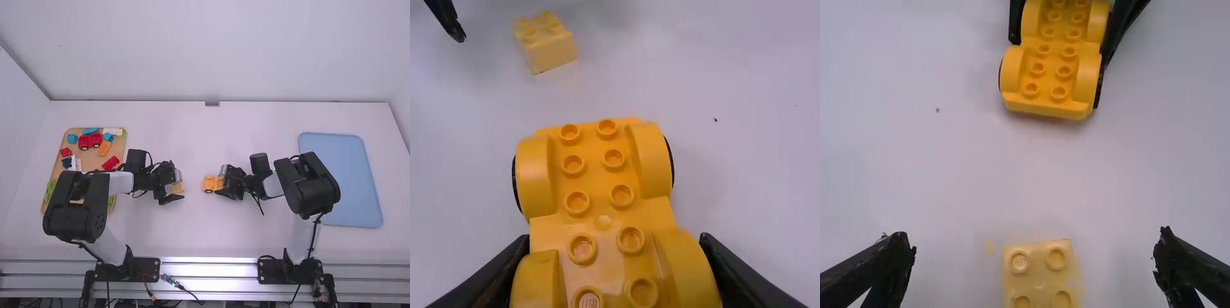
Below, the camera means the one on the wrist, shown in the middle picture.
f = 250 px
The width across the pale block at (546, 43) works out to 3.2 cm.
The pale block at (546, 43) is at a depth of 15.8 cm.
